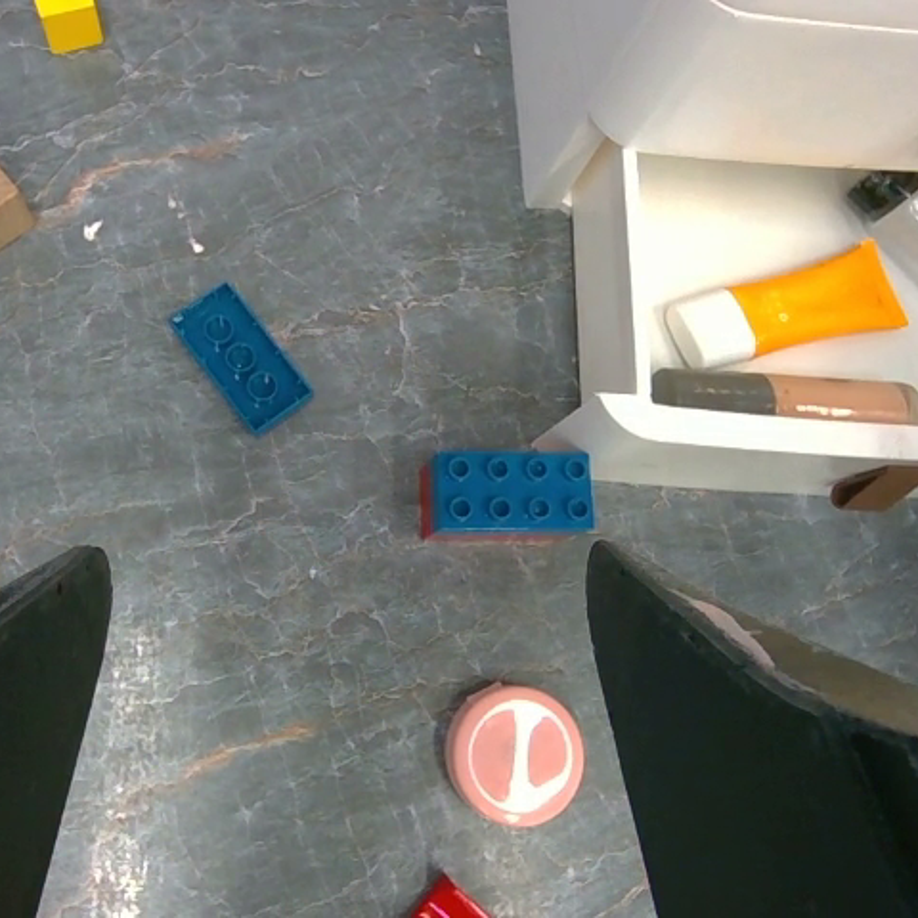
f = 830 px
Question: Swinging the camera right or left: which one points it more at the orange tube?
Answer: right

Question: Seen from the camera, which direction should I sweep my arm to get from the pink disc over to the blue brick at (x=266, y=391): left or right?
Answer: left

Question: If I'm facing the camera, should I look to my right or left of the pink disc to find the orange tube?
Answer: left

